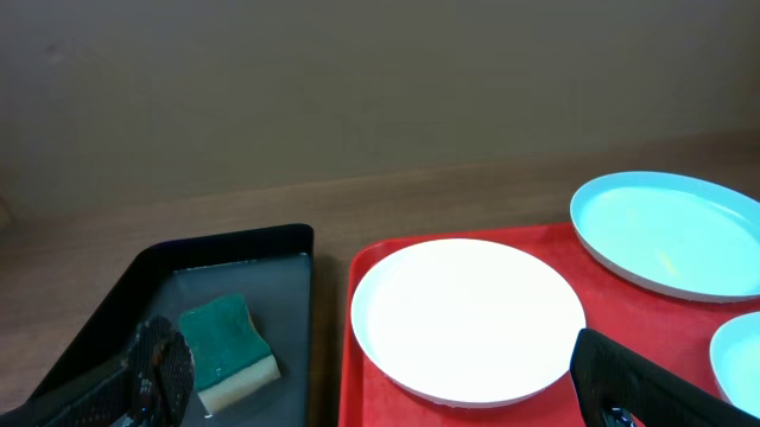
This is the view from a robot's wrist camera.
Relative to the sponge, the gripper is on the right.
For the red tray located at 660,325 to get to the sponge, it must be dragged across the image to the left.
Increasing the gripper's distance from the black tray located at 252,262 requires a lateral move to the right.
Carrying the red tray located at 660,325 to the white plate located at 468,320 means a horizontal move to the left in the frame.
Pushing the sponge to the black tray located at 252,262 moves it, in depth from the camera, farther
The black tray located at 252,262 is the target; the vertical direction the sponge needs to travel in the image is up.
